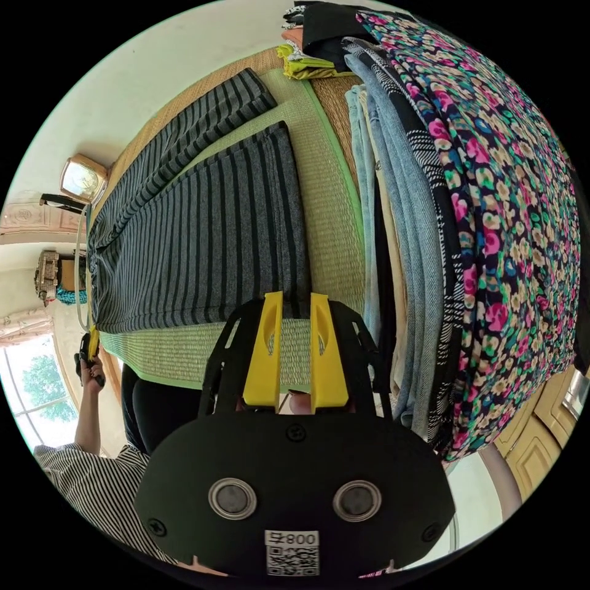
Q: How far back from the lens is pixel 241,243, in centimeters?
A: 17.2 centimeters, roughly.
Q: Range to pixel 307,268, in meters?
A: Roughly 0.152 meters from the viewpoint.
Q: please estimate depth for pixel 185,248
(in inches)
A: I'd say 7.3 inches.
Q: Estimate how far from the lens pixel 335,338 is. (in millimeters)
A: I'd say 84 millimeters.
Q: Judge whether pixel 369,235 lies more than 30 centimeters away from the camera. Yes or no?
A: no
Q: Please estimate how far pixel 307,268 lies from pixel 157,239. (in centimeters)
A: It comes to 23.6 centimeters.
